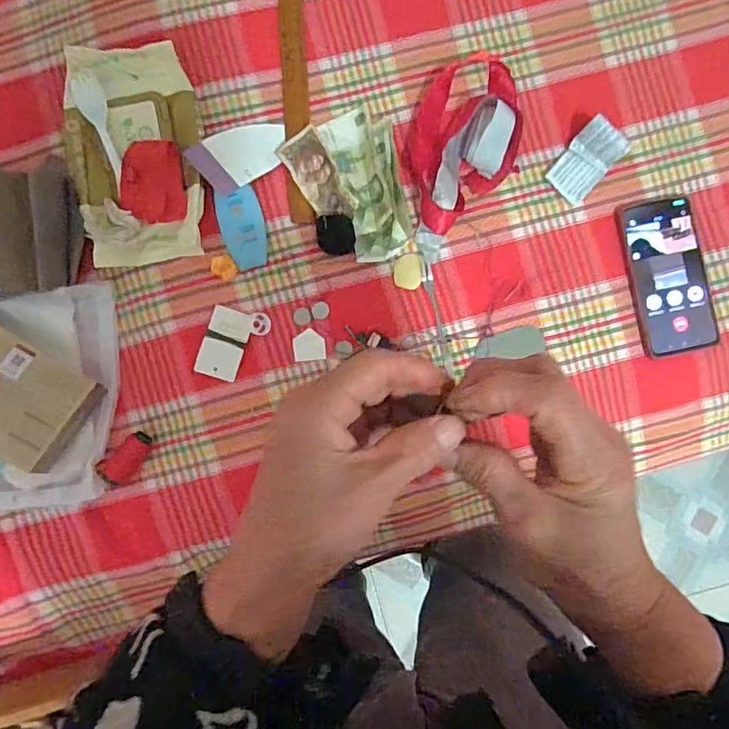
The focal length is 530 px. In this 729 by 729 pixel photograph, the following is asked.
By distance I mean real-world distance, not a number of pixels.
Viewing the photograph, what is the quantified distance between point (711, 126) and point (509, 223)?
0.805ft

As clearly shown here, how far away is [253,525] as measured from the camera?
9.12 inches

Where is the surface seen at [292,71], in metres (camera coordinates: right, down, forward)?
(-0.075, -0.306, 0.554)

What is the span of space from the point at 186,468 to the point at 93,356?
150 millimetres

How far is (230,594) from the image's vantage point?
22.8 cm

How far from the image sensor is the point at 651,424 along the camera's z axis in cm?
58.2

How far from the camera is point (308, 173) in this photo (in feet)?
1.812

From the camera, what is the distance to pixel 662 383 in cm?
57.1

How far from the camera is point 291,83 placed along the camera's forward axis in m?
0.556

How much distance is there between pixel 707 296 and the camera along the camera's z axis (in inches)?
21.87

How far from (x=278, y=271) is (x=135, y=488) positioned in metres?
0.263

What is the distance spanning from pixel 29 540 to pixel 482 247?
554 millimetres

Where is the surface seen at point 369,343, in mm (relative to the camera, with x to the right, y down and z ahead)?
(5, -21, 542)

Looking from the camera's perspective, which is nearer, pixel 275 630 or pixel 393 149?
pixel 275 630

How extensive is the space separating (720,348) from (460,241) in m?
0.299

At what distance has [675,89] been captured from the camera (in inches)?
22.71

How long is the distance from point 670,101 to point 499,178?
0.690ft

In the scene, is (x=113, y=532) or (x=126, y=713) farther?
(x=113, y=532)

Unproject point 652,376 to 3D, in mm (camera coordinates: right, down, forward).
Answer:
(309, 13, 568)

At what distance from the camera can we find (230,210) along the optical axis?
53.4 centimetres

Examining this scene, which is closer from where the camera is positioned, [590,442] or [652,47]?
[590,442]
